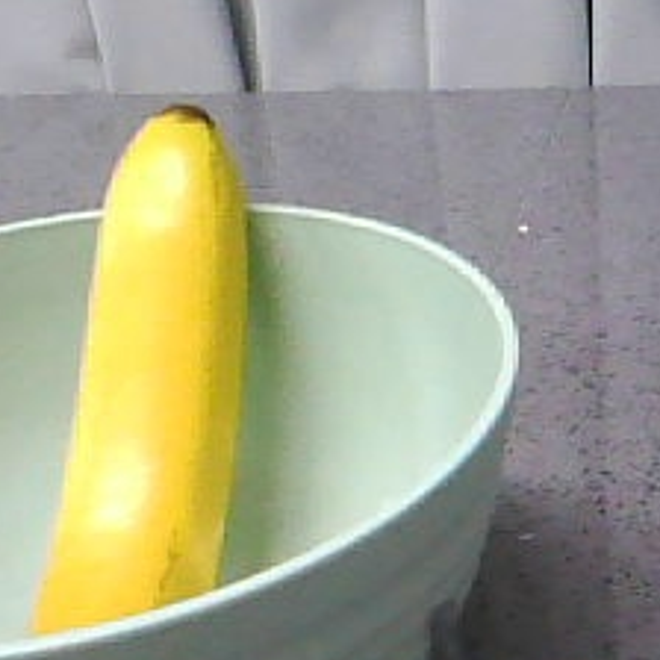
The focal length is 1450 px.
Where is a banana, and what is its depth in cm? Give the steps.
Pixel: (160, 363)
Opposite edges: (80, 363), (239, 391)
Apparent size = √((239 - 80)² + (391 - 363)²) = 161 px
Physical size ≈ 3.9 cm
Distance = focal length · physical size / apparent size = 1450 · 3.9 / 161 = 35.1 cm
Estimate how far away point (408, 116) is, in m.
0.766
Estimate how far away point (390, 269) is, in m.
0.375
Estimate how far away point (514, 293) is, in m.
0.564
